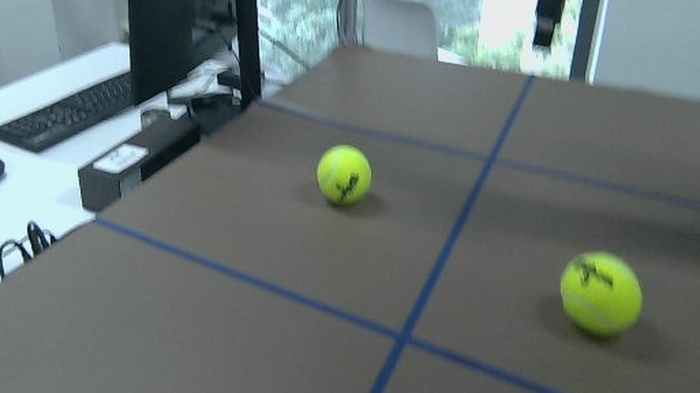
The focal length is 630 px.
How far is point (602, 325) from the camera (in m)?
0.576
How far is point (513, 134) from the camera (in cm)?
98.2
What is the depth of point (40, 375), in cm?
55.1
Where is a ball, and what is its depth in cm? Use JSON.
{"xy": [601, 294], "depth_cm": 57.0}
